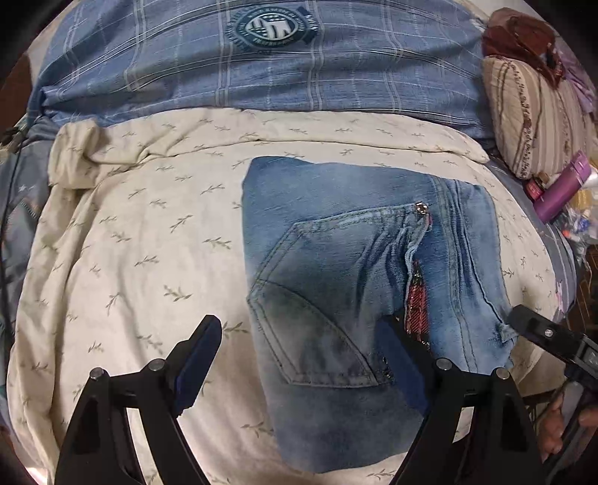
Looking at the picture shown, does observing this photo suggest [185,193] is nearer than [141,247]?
No

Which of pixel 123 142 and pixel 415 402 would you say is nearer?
pixel 415 402

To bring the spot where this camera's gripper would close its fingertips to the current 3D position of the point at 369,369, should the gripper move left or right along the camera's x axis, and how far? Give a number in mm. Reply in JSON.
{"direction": "right", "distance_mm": 39}

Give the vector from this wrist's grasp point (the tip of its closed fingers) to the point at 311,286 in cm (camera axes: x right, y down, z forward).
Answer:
(0.8, -1.7, 0.4)

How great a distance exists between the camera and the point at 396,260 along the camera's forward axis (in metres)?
0.128

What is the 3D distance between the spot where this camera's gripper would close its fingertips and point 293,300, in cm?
0.9

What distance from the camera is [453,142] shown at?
30.9 cm

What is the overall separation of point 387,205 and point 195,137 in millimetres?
290

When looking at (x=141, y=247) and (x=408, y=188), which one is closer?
(x=408, y=188)

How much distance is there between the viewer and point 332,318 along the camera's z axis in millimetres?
125

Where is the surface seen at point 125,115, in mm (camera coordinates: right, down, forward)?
(-296, -243, 254)

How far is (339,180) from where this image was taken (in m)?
0.148

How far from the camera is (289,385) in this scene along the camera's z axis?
115 millimetres

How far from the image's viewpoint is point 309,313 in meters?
0.129

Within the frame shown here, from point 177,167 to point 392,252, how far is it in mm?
271

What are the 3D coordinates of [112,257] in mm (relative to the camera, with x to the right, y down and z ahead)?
(-182, 1, 171)

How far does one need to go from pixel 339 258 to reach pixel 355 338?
0.049 m

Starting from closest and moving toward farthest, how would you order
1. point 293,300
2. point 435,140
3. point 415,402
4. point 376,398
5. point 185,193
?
point 415,402 → point 376,398 → point 293,300 → point 185,193 → point 435,140

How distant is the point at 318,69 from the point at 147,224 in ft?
1.147

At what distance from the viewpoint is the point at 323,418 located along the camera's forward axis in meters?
0.101

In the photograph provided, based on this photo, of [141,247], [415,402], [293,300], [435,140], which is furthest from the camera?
[435,140]

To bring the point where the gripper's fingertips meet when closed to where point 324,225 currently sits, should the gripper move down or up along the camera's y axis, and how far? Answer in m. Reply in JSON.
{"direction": "up", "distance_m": 0.054}

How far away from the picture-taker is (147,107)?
0.261 metres

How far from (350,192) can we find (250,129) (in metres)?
0.223

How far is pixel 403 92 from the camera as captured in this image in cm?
32.5

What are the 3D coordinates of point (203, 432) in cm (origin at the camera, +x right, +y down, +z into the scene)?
(-6.5, 12.2, 11.3)

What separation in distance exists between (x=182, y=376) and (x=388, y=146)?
14.08 inches
